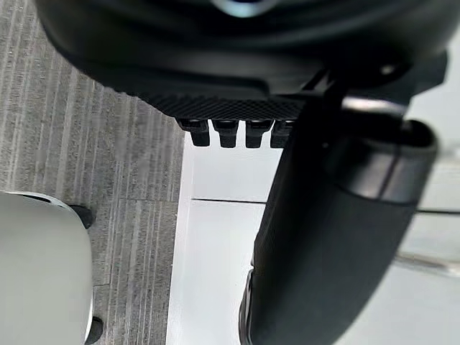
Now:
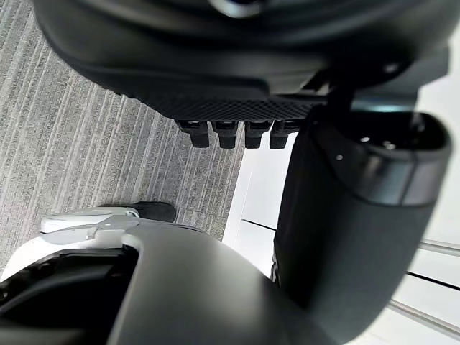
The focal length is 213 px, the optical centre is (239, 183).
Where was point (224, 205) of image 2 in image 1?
[172, 188]
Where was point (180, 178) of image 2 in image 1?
[113, 166]
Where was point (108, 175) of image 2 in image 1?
[21, 173]
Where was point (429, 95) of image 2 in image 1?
hidden
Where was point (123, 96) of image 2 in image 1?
[23, 78]
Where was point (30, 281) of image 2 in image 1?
out of view
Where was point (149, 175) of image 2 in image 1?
[72, 166]
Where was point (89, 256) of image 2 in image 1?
out of view
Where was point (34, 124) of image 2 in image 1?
out of view
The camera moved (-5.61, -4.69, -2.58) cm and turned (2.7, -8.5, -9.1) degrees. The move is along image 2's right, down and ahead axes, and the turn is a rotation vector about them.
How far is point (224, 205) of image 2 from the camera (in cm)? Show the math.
Match in image 1: (172, 188)
Lens distortion: small
With the camera's turn undone = (172, 188) rotated by (-2.7, 8.5, 9.1) degrees = (205, 190)
Disparity in x = 205 − 224 = -19 px
Pixels from centre = 205 − 239 = -34 px
Depth = (focal length × move right − pixels from centre × move ahead) / disparity = (213 × (-5.61) − (-34) × (-2.58)) / (-19) = (-1194.93 − 87.72) / (-19) = -1282.65 / (-19) = 67.5 cm
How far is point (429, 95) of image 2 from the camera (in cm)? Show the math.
Match in image 1: hidden, so can't triangulate
Depth ≈ 23.0 cm
